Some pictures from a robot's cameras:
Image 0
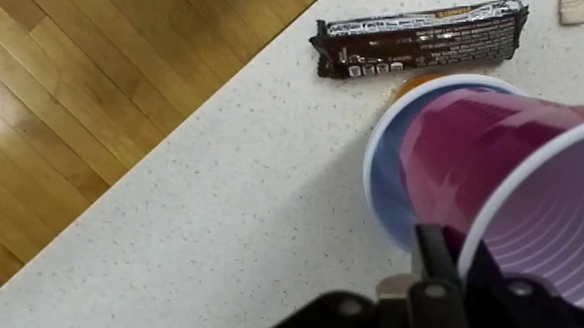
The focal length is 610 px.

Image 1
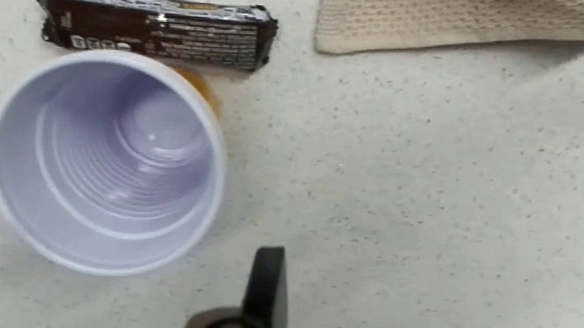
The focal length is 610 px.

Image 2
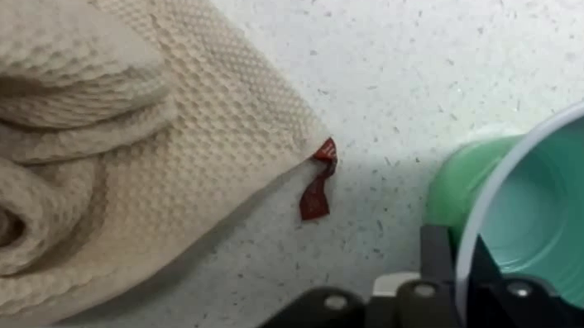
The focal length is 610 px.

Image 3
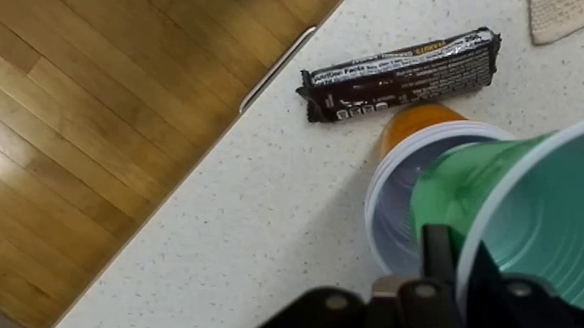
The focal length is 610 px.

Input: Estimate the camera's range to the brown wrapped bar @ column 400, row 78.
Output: 37.4 cm.
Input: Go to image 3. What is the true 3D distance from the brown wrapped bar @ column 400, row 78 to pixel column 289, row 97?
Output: 7.5 cm.
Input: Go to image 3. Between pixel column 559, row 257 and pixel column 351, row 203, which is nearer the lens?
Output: Pixel column 559, row 257.
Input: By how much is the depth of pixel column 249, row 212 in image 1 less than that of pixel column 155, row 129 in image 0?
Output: 86.4 cm.
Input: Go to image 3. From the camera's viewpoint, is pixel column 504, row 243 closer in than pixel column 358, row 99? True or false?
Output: True.
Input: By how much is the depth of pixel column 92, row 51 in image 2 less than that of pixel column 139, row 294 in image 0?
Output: 24.0 cm.
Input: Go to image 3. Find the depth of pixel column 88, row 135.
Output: 127.6 cm.
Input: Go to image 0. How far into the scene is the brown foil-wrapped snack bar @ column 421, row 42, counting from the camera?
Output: 35.8 cm.
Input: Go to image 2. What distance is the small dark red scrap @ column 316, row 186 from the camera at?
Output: 26.2 cm.
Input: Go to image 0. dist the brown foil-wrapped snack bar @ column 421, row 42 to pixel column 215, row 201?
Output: 17.5 cm.
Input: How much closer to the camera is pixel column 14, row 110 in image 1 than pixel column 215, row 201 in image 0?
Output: 16.8 cm.
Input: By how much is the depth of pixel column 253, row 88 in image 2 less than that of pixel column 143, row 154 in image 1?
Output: 10.1 cm.
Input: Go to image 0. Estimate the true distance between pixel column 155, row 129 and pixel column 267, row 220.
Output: 87.5 cm.
